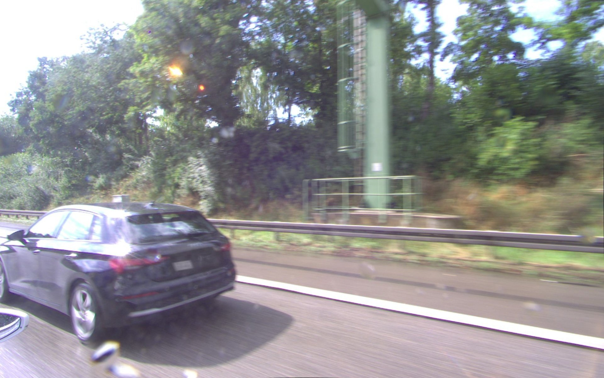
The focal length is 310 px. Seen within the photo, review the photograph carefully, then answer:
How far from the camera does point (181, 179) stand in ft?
59.0

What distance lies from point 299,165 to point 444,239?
9557mm

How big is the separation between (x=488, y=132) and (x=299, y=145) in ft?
29.1

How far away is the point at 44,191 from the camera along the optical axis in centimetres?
2791

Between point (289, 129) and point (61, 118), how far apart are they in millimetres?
25353

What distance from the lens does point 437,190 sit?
37.1 feet

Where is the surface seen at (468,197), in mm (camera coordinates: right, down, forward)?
(5497, 78, 10239)

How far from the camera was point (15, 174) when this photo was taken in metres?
33.4

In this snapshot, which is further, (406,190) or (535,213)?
(406,190)

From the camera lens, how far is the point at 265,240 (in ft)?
33.6

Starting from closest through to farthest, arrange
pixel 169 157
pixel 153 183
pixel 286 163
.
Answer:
1. pixel 286 163
2. pixel 153 183
3. pixel 169 157

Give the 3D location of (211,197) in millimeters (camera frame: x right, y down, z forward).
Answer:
(-4631, 107, 15737)

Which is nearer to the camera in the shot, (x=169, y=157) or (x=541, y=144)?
(x=541, y=144)

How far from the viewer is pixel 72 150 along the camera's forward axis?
96.5 feet

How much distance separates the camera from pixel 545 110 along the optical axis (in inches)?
460

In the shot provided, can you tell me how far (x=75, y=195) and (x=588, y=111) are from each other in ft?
109

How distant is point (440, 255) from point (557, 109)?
835cm

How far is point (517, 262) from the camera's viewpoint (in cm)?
679

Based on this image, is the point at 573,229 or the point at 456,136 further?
the point at 456,136

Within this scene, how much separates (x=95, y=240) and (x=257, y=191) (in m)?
12.1

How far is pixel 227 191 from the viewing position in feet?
51.8

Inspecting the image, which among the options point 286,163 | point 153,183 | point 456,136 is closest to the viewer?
point 456,136

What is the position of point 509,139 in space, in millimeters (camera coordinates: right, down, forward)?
(6962, -1787, 10361)
